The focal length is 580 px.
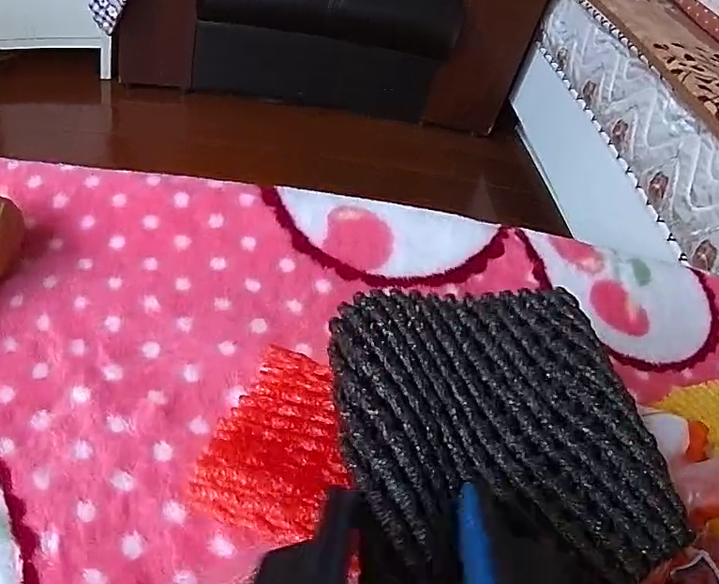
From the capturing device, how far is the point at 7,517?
146 mm

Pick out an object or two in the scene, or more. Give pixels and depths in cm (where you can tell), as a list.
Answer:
- red foam net [267,447]
- black foam net [489,419]
- pink dotted blanket [103,335]: 19.8 cm

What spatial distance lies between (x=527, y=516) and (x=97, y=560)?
0.405ft

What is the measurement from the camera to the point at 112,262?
0.221 metres

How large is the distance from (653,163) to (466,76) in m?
0.583

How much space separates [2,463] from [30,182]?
5.15 inches

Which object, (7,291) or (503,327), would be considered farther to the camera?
(7,291)

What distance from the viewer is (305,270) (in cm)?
23.7

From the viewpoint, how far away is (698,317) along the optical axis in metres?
0.274

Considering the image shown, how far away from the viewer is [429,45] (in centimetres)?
116.7

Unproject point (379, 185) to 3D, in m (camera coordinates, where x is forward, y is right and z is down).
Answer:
(1.166, 0.038, -0.218)

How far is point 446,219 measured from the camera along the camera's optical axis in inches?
10.53

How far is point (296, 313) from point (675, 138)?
73.2cm

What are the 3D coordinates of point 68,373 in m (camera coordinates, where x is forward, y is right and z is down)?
(0.185, -0.104, 0.026)

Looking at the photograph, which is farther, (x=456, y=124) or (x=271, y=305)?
(x=456, y=124)

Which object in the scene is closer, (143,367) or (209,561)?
(209,561)

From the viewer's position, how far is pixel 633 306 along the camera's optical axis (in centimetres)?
26.7

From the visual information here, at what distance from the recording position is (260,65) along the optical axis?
1196mm
